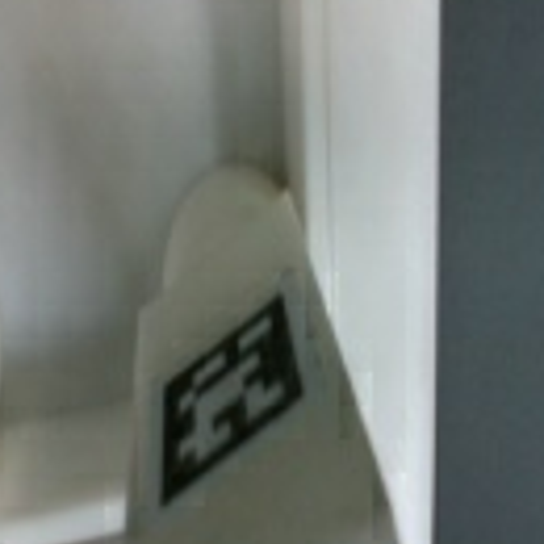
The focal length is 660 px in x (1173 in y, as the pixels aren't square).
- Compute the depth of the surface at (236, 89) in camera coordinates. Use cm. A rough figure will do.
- 14 cm, roughly.
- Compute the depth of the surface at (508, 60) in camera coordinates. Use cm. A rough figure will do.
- 15 cm, roughly.
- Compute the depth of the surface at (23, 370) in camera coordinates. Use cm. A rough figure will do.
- 15 cm, roughly.
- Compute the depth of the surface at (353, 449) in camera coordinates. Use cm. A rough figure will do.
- 7 cm, roughly.
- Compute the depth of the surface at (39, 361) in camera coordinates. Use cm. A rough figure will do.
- 15 cm, roughly.
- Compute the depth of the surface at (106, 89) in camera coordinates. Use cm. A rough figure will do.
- 14 cm, roughly.
